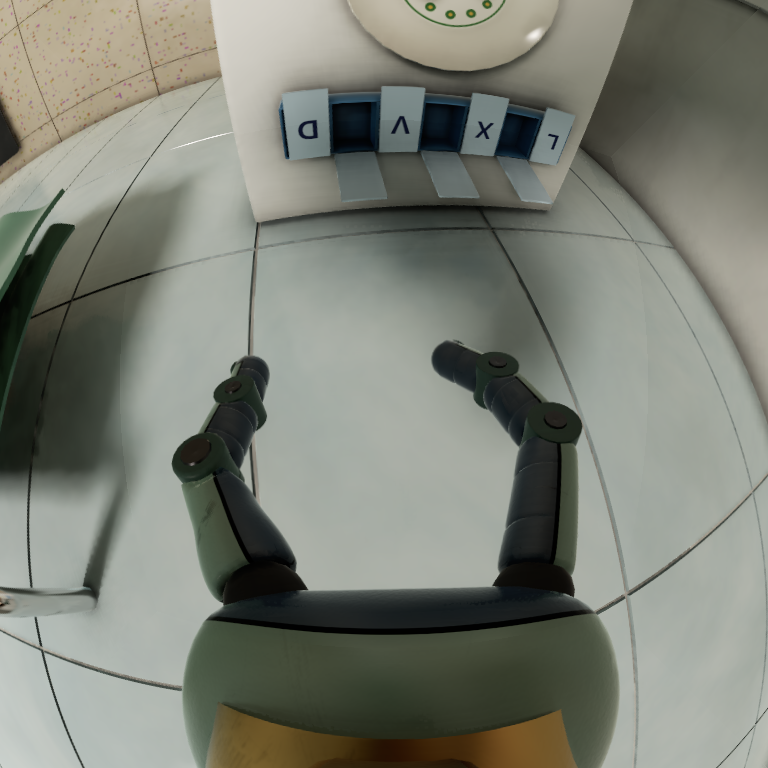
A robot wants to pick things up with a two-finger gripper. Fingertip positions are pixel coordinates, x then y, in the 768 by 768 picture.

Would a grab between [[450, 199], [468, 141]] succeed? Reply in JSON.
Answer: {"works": true}

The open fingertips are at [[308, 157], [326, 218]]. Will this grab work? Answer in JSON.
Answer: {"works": false, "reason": "off_balance"}

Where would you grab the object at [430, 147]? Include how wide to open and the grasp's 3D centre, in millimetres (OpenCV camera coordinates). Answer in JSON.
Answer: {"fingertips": [[481, 163], [557, 176]], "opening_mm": 69, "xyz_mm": [101, -156, 196]}

